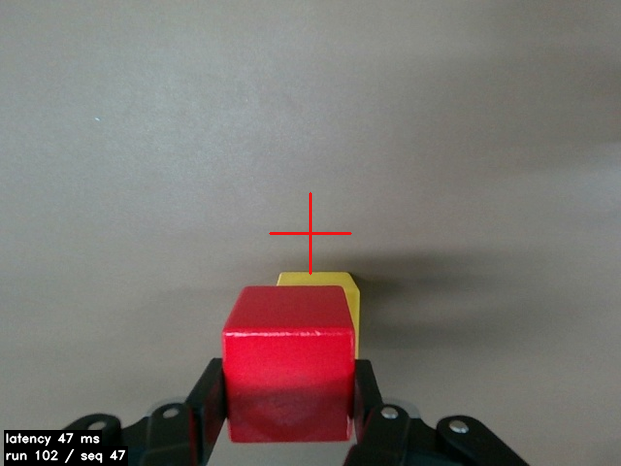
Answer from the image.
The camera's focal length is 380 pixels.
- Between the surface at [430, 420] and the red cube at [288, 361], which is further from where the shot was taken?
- The surface at [430, 420]
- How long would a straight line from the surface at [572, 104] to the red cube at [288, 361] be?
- Roughly 25.8 centimetres
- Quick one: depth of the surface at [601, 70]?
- Roughly 25.2 centimetres
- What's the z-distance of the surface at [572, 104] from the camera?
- Roughly 25.5 centimetres
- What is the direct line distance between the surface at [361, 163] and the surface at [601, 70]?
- Roughly 17.3 centimetres
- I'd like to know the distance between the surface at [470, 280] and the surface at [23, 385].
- Roughly 33.5 centimetres
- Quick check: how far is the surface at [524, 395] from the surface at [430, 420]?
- Roughly 7.4 centimetres
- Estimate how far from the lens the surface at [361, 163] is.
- Roughly 25.8 centimetres
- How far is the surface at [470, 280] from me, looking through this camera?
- Roughly 27.0 centimetres
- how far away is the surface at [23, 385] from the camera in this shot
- Roughly 27.3 centimetres
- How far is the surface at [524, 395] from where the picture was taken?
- Roughly 28.3 centimetres
